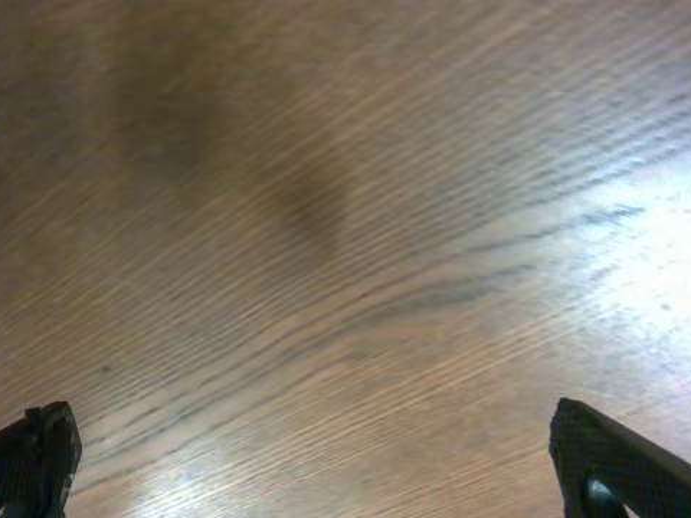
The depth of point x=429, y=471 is 190 mm.
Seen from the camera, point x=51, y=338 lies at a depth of 161 mm.
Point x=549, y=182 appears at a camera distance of 143 mm.
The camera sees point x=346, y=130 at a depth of 135 mm.
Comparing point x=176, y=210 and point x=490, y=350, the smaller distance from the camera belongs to point x=176, y=210.
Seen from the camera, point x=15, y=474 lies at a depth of 71 mm.
